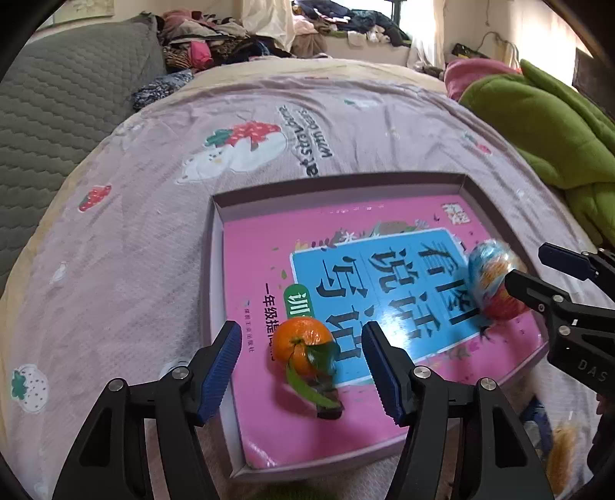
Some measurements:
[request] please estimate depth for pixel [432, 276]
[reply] Approximately 187 mm.
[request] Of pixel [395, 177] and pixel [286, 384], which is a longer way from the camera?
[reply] Pixel [395, 177].
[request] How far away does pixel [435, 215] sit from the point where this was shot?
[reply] Approximately 227 mm.
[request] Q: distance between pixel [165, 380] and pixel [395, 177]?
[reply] Approximately 256 mm.
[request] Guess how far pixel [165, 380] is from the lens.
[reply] Approximately 67 mm.
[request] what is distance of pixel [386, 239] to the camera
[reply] Approximately 209 mm.
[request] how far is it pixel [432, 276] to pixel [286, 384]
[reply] Approximately 149 mm.
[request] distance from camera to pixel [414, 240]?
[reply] Approximately 209 mm.
